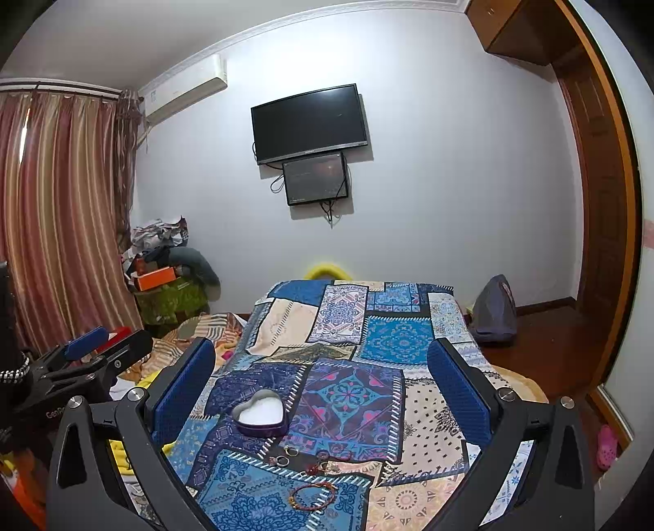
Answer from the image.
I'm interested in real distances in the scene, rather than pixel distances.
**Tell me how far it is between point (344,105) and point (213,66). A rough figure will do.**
1.1 meters

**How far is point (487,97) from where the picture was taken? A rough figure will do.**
1.1 meters

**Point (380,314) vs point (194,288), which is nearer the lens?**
Point (380,314)

